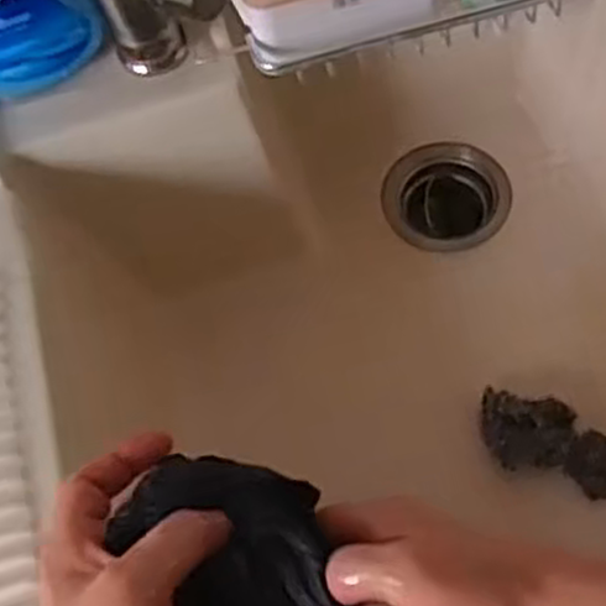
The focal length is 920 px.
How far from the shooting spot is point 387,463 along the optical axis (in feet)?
2.283

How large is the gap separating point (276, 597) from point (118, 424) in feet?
0.975

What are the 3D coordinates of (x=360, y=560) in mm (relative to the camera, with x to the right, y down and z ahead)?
(23, 101, 361)

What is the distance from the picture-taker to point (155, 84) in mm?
626

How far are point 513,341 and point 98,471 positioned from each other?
38.0cm

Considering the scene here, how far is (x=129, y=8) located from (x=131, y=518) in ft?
1.050

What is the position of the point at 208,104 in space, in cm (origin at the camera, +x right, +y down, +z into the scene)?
(-6.0, -13.2, 63.7)

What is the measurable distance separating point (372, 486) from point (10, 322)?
0.282 metres

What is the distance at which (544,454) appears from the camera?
0.643 metres

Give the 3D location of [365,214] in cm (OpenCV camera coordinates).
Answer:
(5.5, -7.4, 78.1)

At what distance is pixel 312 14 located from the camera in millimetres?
590

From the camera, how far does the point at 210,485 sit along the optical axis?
1.323ft

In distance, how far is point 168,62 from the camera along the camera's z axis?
62.0 cm

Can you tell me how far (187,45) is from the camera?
2.023ft

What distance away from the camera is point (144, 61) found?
0.621 m

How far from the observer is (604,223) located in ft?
2.321
